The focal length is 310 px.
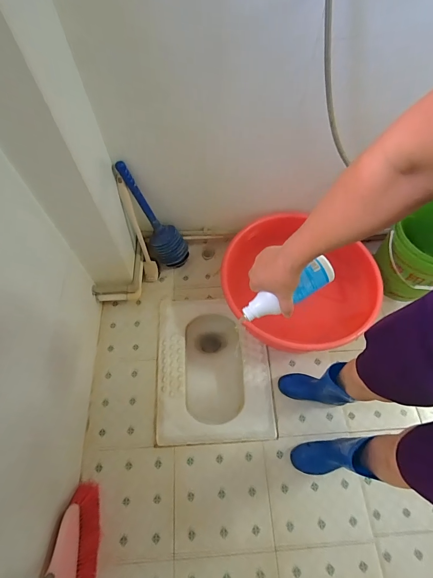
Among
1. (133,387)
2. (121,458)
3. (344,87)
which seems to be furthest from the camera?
(133,387)

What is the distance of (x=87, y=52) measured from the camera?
818 millimetres

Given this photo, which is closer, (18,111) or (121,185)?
(18,111)

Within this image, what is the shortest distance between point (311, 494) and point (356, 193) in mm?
943

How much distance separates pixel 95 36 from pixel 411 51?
0.809 m

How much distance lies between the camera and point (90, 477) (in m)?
0.940

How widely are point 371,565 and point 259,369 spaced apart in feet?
1.992

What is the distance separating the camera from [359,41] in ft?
2.477

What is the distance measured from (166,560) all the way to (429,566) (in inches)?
29.44

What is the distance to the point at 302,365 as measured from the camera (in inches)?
43.35

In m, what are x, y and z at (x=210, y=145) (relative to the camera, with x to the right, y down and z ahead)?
(-0.024, -0.528, 1.131)

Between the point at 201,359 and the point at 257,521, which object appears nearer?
the point at 257,521

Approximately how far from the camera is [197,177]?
1217 millimetres

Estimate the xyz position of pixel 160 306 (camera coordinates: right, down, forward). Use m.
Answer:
(-0.220, 0.070, 1.214)

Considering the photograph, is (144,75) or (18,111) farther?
(144,75)

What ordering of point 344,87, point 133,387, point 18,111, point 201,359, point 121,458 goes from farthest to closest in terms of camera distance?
point 201,359 → point 133,387 → point 121,458 → point 344,87 → point 18,111

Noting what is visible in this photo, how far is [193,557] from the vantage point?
0.846m

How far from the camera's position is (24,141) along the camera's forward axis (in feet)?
2.131

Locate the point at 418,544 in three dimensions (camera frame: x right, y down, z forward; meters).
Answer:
(0.590, 0.747, 0.898)

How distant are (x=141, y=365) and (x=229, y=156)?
0.841 metres

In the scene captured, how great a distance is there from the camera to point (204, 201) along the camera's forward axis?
1267 millimetres

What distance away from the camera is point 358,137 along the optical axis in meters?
1.001

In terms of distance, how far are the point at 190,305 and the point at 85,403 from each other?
0.504 metres
